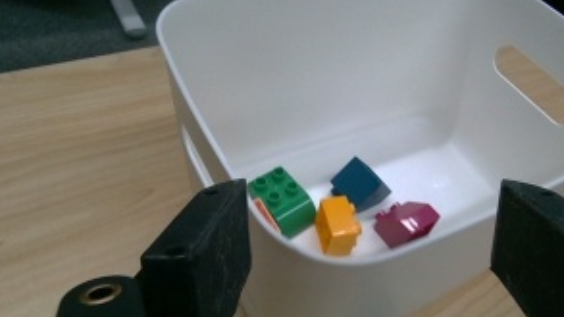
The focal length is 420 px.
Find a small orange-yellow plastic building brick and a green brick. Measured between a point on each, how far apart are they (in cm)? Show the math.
Small orange-yellow plastic building brick: at (337, 225), depth ≈ 29.0 cm
Green brick: at (287, 200), depth ≈ 29.8 cm
Difference across the image ≈ 3.9 cm
Depth difference = 29.8 - 29.0 = 0.8 cm
Straight-line distance = √(difference across the image² + depth difference²) = √(3.9² + 0.8²) = 4.0 cm
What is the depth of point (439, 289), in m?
0.27
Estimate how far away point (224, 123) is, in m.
0.30
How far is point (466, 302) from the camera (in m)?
0.30
